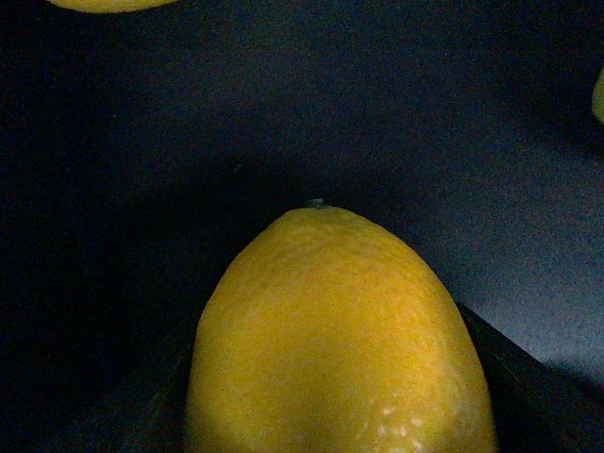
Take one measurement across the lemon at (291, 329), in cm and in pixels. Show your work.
Physical span ≈ 5.6 cm
Edge pixels: (197, 329), (466, 329)
Span in the image = 466 - 197 = 269 px
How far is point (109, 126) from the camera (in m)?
0.127
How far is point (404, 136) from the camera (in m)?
0.119
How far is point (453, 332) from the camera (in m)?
0.071
